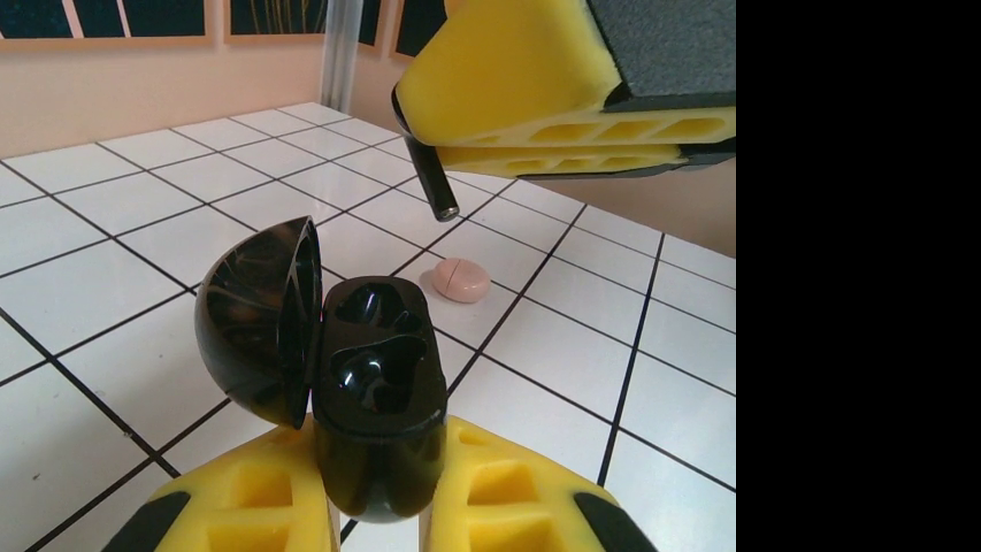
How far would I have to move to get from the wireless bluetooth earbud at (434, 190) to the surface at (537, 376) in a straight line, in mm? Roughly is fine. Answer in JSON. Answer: {"estimate_mm": 270}
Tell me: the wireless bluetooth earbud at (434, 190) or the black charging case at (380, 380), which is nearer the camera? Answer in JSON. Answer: {"estimate": "black charging case"}
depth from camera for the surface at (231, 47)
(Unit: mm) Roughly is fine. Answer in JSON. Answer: {"estimate_mm": 635}
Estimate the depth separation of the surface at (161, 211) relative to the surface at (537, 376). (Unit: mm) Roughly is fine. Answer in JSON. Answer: {"estimate_mm": 104}
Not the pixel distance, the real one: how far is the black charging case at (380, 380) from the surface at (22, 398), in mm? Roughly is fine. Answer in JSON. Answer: {"estimate_mm": 266}
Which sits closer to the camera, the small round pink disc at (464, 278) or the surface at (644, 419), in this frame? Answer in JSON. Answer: {"estimate": "surface at (644, 419)"}
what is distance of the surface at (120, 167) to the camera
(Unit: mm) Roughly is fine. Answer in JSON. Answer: {"estimate_mm": 493}
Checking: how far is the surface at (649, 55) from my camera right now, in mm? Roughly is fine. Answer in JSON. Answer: {"estimate_mm": 68}
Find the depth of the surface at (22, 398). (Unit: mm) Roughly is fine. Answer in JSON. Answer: {"estimate_mm": 249}
